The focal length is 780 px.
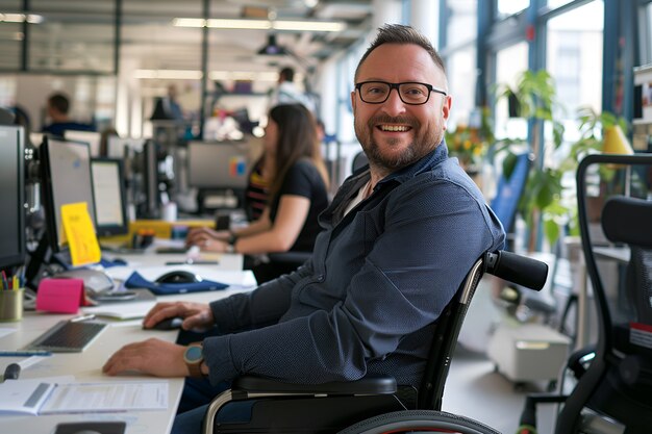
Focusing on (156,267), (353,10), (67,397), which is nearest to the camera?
(67,397)

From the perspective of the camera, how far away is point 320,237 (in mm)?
1833

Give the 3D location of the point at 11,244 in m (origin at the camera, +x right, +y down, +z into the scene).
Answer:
(-0.76, 0.07, 1.90)

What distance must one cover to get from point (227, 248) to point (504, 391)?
4.72 feet

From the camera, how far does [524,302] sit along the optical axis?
436 centimetres

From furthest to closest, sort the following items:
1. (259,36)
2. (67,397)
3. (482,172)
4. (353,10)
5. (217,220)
(259,36) → (353,10) → (482,172) → (217,220) → (67,397)

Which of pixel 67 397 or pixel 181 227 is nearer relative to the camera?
pixel 67 397

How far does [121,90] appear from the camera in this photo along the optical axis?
37.8 feet

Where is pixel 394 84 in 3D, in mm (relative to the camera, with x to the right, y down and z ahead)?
(138, -267, 1582)

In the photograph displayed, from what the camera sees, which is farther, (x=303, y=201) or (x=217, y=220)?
(x=217, y=220)

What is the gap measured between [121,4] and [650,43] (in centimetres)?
833

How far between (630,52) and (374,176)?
10.2ft

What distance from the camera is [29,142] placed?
8.26 ft

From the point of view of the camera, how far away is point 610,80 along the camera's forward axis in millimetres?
4395

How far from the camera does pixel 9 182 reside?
6.24 ft

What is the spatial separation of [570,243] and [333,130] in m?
10.7

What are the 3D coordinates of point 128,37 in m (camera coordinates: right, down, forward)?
(-2.81, -2.55, 11.16)

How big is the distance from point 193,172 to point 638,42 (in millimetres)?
3173

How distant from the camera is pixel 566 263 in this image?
17.5 ft

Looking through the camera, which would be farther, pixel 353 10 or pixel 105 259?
pixel 353 10

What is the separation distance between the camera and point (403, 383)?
1.40 m

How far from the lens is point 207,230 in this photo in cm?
363

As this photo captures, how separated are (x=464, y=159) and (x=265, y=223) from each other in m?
1.90
